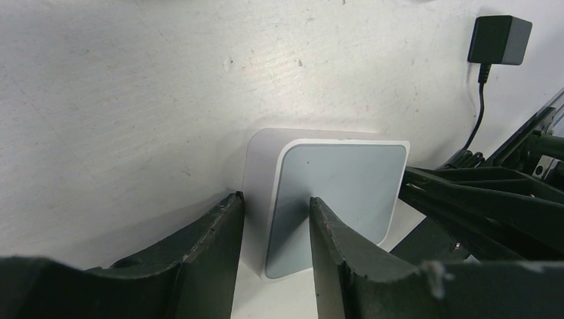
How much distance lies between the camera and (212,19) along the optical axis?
0.402 ft

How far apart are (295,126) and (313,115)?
0.013 m

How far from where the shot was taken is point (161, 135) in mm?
122

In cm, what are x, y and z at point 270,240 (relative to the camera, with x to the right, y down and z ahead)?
(-0.5, 3.5, 14.1)

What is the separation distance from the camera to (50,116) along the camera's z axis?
3.90 inches

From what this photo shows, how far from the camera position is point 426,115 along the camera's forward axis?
24.3 cm

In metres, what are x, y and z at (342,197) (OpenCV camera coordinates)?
(0.031, 0.020, 0.165)

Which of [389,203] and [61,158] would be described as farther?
[389,203]

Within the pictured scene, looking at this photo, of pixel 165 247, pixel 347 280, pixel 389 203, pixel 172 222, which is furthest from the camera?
pixel 389 203

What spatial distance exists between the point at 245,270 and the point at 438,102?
7.54 inches

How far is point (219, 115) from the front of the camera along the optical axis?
0.135 metres

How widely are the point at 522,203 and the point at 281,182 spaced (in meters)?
0.129

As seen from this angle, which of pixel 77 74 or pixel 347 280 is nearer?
pixel 347 280

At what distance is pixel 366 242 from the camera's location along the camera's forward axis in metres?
0.092

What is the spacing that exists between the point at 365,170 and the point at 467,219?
0.076 m

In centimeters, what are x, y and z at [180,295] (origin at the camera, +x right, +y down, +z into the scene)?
(-2.0, 2.7, 6.4)

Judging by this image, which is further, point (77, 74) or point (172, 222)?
point (172, 222)

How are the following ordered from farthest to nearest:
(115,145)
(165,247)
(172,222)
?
1. (172,222)
2. (115,145)
3. (165,247)

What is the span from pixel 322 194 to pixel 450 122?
0.177 metres

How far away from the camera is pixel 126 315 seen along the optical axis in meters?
0.051

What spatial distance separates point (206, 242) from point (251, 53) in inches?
3.21

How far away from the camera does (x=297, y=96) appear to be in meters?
0.159

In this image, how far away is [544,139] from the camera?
0.403 meters
